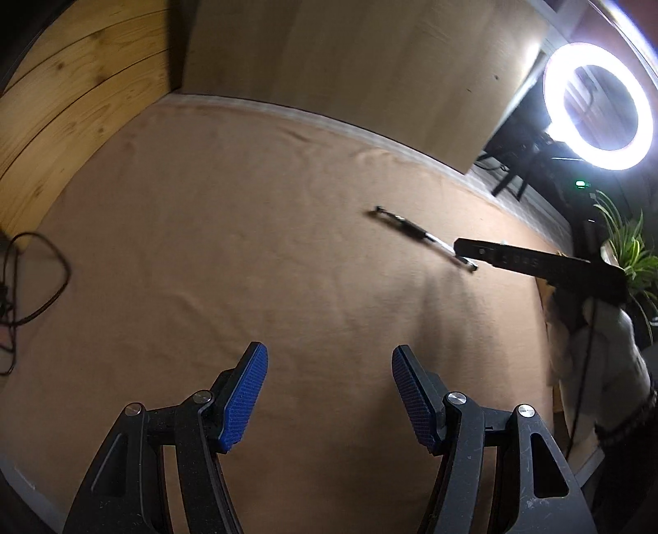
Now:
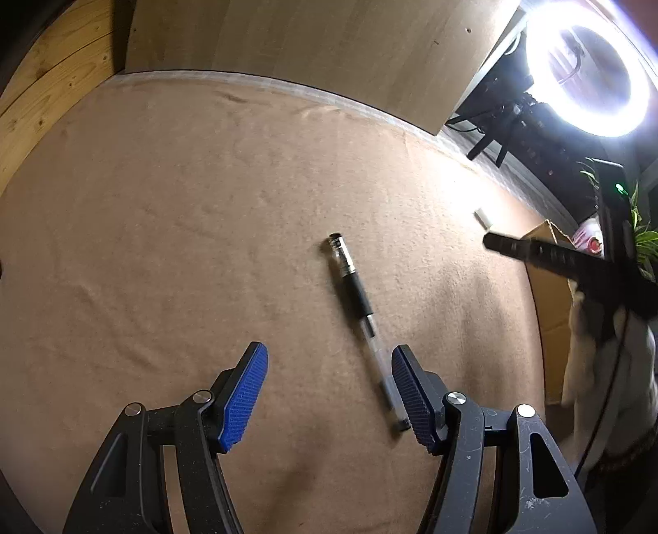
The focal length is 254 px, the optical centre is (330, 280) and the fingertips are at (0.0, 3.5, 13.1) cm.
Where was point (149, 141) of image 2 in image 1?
[227, 171]
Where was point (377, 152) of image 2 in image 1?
[420, 194]
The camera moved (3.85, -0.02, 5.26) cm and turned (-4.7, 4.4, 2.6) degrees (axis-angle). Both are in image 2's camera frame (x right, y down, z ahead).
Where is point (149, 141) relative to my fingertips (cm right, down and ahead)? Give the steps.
Match in image 1: (227, 171)
Lens distortion: too large to triangulate
Estimated depth ≈ 16.6 cm
Right of the camera ≈ -17.1 cm
Down from the camera ≈ -13.0 cm
From the fingertips = (right, down, depth) − fingertips = (-17.1, -13.0, 16.6) − (0.0, 3.5, 13.1) = (-17.1, -16.5, 3.5) cm
Is that point where the fingertips would close? no
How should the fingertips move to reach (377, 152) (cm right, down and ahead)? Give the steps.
Match in image 1: (420, 194)
Lens distortion: too large to triangulate
Estimated depth ≈ 26.0 cm
Right of the camera ≈ 5.3 cm
Down from the camera ≈ -14.6 cm
From the fingertips = (right, down, depth) − fingertips = (5.3, -14.6, 26.0) − (0.0, 3.5, 13.1) = (5.3, -18.1, 12.9) cm
Is that point where the fingertips would close? no
